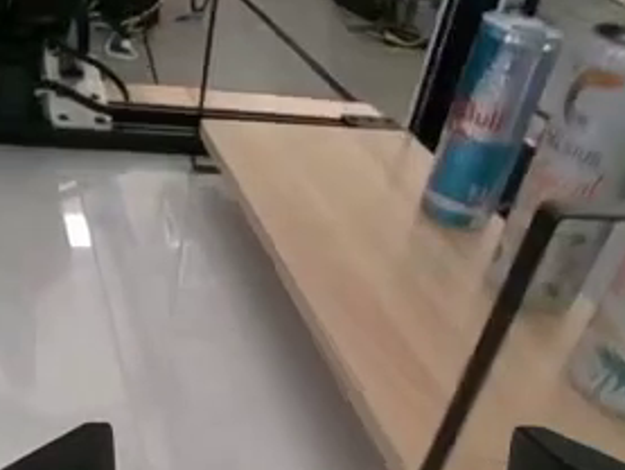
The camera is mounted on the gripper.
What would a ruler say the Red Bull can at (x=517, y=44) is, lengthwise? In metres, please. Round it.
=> My estimate is 0.14 meters.
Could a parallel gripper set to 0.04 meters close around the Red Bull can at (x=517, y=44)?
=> no
